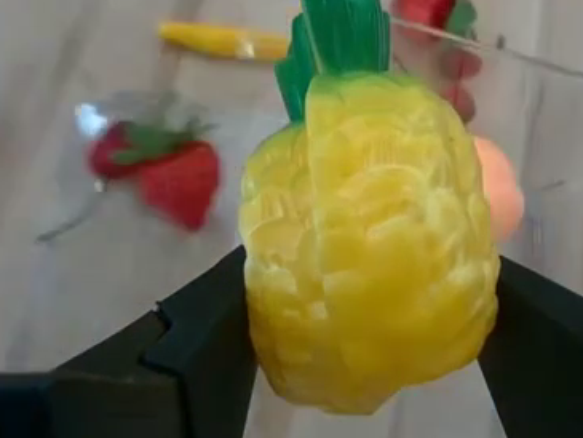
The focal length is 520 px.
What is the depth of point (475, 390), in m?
0.235
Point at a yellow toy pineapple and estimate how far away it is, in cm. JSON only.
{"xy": [372, 267], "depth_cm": 7.1}
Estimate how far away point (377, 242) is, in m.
0.071
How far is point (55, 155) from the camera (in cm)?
21.0
